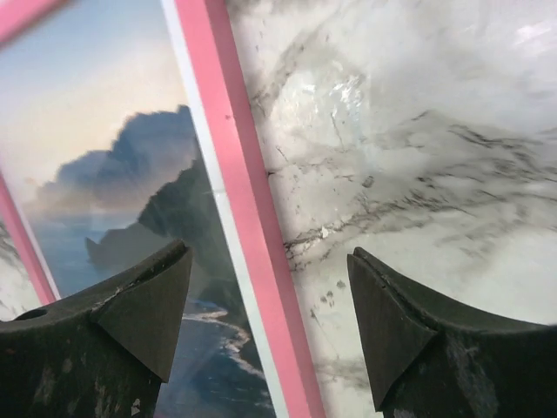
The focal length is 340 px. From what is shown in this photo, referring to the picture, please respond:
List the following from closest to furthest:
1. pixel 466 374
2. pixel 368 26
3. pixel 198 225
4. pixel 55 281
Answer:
pixel 466 374 < pixel 368 26 < pixel 198 225 < pixel 55 281

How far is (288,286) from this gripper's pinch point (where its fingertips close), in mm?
97

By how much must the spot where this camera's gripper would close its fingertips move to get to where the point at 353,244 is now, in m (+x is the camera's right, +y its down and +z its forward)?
(0.051, 0.001, 0.063)

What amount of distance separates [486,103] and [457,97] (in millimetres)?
13

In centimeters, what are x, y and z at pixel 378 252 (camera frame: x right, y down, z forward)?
(5.9, 2.5, 20.6)

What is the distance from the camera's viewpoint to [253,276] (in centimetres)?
23.3

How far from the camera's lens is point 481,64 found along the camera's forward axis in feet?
0.503

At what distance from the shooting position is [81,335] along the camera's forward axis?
0.070 meters

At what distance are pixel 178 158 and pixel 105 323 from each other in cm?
18.0

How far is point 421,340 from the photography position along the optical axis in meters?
0.070

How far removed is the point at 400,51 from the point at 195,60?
0.375 ft

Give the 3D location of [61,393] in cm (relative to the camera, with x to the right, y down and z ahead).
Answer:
(-4.3, 3.5, 6.5)

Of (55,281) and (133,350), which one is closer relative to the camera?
(133,350)

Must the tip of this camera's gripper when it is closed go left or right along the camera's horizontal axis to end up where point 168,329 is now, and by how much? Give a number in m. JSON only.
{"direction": "left", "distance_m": 0.035}

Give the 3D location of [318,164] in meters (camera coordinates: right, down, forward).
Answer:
(0.022, -0.028, 0.205)

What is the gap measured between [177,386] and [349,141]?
0.303m

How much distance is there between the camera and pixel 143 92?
9.51 inches

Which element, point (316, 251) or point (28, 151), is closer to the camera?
point (316, 251)

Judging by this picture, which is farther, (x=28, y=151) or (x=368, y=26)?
(x=28, y=151)

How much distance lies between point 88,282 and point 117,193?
128 mm

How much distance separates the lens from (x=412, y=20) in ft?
0.524

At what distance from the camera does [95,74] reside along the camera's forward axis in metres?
0.257

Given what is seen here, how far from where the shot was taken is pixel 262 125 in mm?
214

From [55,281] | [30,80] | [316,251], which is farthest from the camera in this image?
[55,281]

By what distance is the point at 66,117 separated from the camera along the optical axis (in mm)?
286

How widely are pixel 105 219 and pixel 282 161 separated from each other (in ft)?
0.620

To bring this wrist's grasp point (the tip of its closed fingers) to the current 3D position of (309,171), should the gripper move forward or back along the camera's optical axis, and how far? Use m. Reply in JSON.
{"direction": "forward", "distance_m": 0.061}
